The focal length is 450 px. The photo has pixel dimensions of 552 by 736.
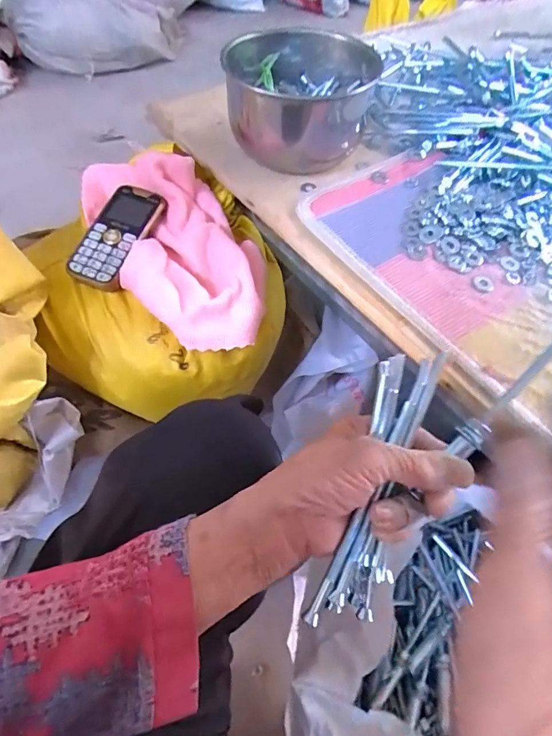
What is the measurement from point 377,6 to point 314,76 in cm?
97.2

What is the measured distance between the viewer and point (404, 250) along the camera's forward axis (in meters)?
0.434

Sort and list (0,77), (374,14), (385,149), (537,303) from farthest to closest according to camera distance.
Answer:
(0,77)
(374,14)
(385,149)
(537,303)

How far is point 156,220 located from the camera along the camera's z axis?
0.502 meters

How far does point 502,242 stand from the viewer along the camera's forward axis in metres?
0.442

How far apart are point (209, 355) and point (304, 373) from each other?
6.01 inches

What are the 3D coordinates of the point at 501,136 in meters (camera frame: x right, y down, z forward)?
(0.264, -0.271, 0.526)

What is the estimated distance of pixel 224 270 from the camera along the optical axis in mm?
472

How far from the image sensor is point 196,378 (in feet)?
1.556

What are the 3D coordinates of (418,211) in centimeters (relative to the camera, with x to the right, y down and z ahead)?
(14.8, -16.3, 46.8)

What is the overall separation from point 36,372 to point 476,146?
21.20 inches

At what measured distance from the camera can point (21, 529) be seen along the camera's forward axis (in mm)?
471

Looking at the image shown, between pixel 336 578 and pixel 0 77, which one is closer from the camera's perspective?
pixel 336 578

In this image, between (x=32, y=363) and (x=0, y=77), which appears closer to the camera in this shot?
(x=32, y=363)

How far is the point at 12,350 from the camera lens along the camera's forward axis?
40.1 centimetres

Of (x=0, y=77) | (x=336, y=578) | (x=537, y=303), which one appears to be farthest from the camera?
(x=0, y=77)

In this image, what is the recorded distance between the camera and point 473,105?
57.8cm

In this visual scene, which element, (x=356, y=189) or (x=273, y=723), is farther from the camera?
(x=273, y=723)

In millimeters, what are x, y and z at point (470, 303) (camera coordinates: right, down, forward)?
(174, -58, 402)

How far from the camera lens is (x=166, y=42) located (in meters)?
2.000

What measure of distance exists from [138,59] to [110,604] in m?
2.239

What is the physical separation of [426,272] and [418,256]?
0.021 m

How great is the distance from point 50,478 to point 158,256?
0.891 ft
